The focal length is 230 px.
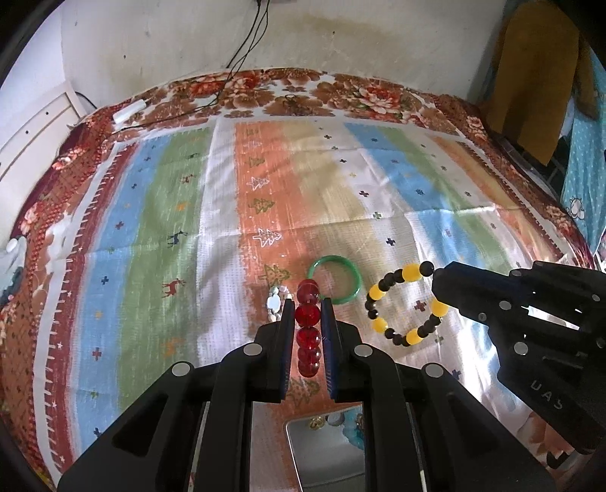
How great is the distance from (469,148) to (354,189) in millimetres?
741

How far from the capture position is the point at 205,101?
634mm

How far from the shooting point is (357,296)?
0.304 metres

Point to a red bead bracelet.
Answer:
(308, 333)

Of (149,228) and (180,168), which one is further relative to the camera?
(180,168)

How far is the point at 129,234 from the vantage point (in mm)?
313

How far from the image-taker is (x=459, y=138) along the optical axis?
779 mm

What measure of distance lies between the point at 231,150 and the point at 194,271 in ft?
1.037

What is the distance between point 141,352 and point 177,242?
0.172m

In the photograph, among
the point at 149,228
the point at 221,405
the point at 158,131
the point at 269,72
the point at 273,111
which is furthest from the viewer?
the point at 269,72

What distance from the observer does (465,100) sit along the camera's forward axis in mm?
852

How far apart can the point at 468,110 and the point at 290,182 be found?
1.089m

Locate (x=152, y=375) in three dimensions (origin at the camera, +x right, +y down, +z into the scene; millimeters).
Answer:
(-182, 147, 198)

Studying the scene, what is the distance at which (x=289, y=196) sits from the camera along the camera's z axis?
1.322 feet

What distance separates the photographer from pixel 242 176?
426 mm

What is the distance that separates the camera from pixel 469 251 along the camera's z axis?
14.74 inches

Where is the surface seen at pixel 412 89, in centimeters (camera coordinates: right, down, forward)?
(50.8, -77.6, 84.3)

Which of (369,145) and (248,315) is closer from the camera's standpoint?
(248,315)

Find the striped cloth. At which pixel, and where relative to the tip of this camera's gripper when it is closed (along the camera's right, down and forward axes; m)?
(170, 212), offset (-0.237, -0.100, 0.221)
